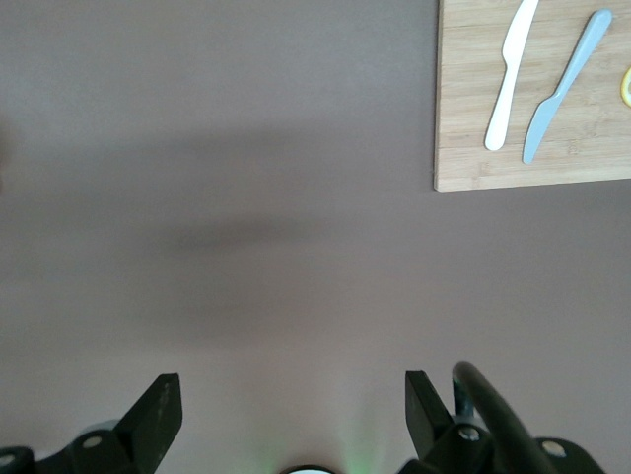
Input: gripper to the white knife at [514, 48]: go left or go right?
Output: Right.
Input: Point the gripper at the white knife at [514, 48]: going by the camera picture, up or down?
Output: Up.
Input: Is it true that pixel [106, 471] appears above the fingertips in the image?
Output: No.
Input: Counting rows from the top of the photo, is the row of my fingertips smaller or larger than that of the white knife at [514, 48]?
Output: Larger.
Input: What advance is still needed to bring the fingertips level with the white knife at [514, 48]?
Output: 0.290 m.
